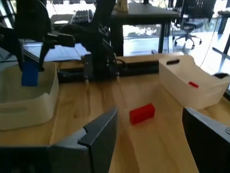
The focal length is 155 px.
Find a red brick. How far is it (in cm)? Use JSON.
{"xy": [142, 114], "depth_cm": 38.2}
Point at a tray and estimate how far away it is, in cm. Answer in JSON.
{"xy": [19, 104], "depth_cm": 32.1}
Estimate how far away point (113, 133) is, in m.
0.090
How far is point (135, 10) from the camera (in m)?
0.961
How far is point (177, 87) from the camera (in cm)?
44.4
